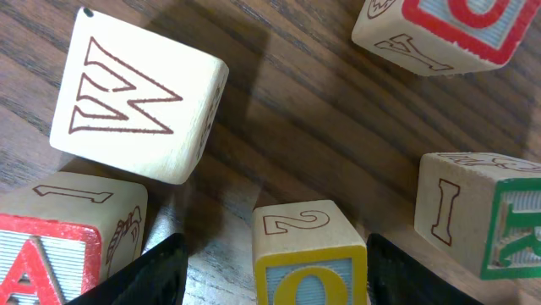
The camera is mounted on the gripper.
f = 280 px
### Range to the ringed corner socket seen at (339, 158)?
This image doesn't seem to have a ringed corner socket in it.

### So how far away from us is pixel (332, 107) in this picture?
Roughly 0.091 m from the viewpoint.

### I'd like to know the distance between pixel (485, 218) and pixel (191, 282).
Around 0.096 m.

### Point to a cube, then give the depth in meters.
(51, 253), 0.062 m

